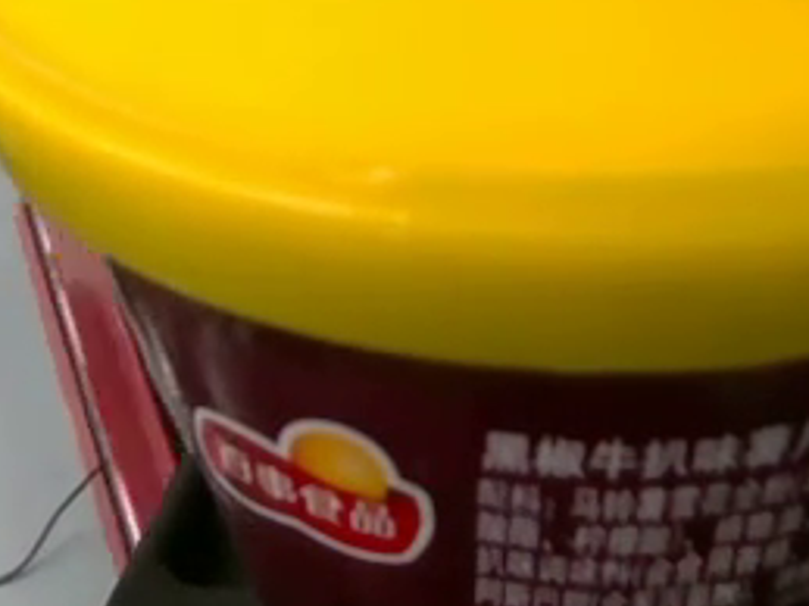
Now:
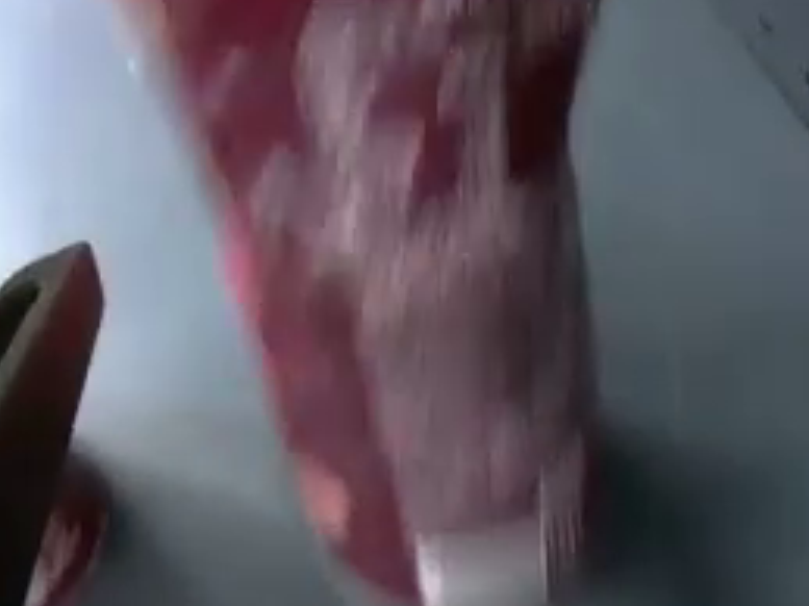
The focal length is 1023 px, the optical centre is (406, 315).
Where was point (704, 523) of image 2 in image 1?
hidden
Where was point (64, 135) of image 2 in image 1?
hidden
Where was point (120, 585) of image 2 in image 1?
hidden
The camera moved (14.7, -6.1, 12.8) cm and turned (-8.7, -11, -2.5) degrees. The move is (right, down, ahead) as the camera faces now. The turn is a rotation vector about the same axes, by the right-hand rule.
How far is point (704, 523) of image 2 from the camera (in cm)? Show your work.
In image 1: hidden, so can't triangulate
Estimated depth ≈ 23.6 cm
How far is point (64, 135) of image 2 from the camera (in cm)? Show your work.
In image 1: hidden, so can't triangulate
Estimated depth ≈ 32.5 cm
